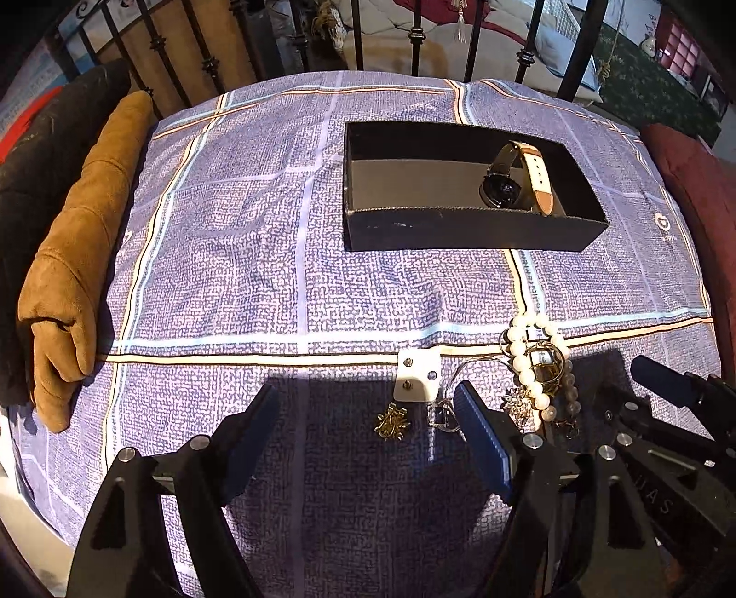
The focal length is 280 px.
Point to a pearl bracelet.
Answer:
(529, 364)

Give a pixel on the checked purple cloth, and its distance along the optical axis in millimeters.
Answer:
(230,253), 184 millimeters

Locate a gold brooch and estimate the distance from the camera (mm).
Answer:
(392, 421), 139 mm

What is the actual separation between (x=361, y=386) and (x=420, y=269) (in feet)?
0.275

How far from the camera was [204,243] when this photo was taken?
0.187 metres

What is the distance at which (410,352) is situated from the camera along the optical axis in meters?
0.157

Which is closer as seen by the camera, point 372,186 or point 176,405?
point 176,405

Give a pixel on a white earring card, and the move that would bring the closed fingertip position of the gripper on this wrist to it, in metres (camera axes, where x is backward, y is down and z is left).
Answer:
[417,375], offset (-0.020, 0.001, -0.028)

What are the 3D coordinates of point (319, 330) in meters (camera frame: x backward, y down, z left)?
(-0.164, 0.012, 0.028)

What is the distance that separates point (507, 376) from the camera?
0.504 ft

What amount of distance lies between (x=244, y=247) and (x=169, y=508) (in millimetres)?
194

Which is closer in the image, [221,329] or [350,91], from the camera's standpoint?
[221,329]

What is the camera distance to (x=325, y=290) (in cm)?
17.3

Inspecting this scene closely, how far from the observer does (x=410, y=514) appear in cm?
12.0

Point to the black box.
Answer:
[460, 230]

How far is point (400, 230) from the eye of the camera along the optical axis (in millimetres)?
166

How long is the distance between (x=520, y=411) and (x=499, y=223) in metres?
0.116

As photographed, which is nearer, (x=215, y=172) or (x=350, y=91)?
(x=215, y=172)

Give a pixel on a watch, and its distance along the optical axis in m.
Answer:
(502, 191), 0.194 m

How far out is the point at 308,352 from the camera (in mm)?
160

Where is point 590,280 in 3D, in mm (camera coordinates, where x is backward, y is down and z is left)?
(-175, -24, -180)

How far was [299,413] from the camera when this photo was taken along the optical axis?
0.479 feet

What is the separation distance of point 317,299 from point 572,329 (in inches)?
7.02
